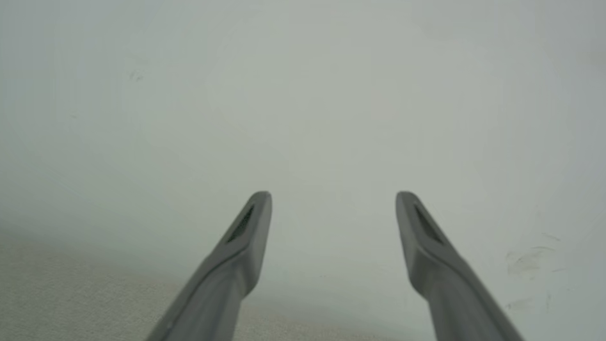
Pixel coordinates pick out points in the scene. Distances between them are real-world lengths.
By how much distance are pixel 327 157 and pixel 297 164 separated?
5.3cm

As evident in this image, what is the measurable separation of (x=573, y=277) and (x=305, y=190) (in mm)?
523

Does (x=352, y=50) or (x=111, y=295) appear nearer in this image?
(x=111, y=295)

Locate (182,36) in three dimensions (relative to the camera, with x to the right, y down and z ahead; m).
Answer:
(-0.193, -0.215, 0.523)

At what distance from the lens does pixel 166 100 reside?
54.7 centimetres

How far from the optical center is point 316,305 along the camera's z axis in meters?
0.591

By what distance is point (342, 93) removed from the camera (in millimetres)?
508

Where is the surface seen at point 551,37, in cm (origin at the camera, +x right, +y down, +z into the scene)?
(38.4, -20.7, 45.3)

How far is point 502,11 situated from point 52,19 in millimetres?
725

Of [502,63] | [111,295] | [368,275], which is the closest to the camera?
[111,295]

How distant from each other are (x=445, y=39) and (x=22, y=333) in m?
0.635

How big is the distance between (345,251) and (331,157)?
175mm

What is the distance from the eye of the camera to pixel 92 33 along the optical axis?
1.775 feet

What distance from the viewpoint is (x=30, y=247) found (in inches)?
17.84

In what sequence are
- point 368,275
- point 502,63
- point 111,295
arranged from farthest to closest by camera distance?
point 368,275 → point 502,63 → point 111,295

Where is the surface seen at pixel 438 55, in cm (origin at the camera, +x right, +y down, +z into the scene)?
(21.1, -18.1, 48.0)

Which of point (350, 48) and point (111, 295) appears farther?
point (350, 48)

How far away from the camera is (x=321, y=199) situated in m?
0.547

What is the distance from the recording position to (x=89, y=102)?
56.6 cm

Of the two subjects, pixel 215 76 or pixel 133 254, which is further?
pixel 133 254

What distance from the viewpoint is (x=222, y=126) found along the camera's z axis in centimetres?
54.3

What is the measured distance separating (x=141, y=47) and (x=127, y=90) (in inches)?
2.94

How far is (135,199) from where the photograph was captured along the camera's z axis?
0.592 m
